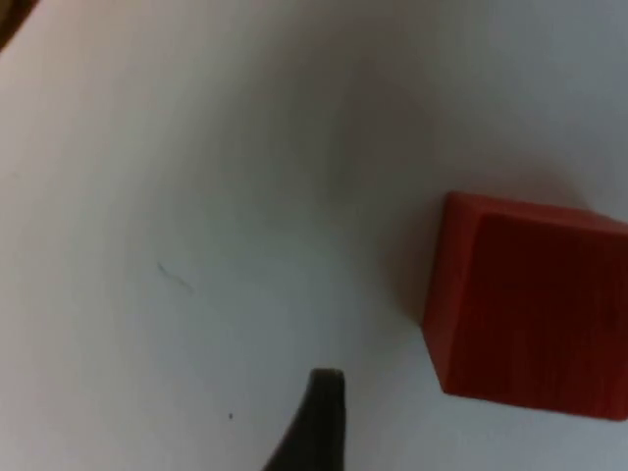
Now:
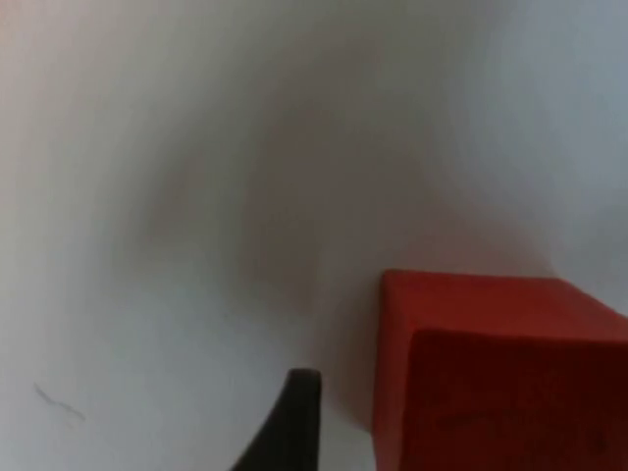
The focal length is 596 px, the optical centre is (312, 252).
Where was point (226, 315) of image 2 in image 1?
[314, 218]
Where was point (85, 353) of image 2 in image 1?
[199, 238]
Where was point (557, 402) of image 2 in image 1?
[585, 278]
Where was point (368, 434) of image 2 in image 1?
[419, 327]
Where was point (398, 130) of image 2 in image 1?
[472, 77]
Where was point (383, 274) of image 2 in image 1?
[446, 194]
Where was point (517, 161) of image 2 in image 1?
[567, 110]
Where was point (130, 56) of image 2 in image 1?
out of view
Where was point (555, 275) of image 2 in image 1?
[588, 208]
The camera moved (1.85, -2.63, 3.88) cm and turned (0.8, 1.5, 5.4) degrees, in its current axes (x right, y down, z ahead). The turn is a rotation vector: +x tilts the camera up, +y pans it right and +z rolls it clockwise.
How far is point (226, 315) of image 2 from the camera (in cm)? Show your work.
Same point in image 1: (314, 218)
Lens distortion: small
With the camera's turn undone = (314, 218) rotated by (-0.8, -1.5, -5.4) degrees = (296, 227)
Shift in y = 227 − 315 = -88 px
Pixels from centre = 227 − 252 = -25 px
Depth = (focal length × move down − pixels from centre × move ahead) / shift = (596 × (-2.63) − (-25) × 3.88) / (-88) = (-1567.48 − (-97)) / (-88) = -1470.48 / (-88) = 16.7 cm
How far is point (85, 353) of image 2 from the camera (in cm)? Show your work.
Same point in image 1: (199, 238)
Lens distortion: small
With the camera's turn undone = (199, 238) rotated by (-0.8, -1.5, -5.4) degrees = (182, 258)
Shift in x = 182 − 85 = 97 px
Pixels from centre = 182 − 312 = -130 px
Depth = (focal length × move right − pixels from centre × move ahead) / shift = (596 × 1.85 − (-130) × 3.88) / 97 = (1102.6 − (-504.4)) / 97 = 1607 / 97 = 16.6 cm
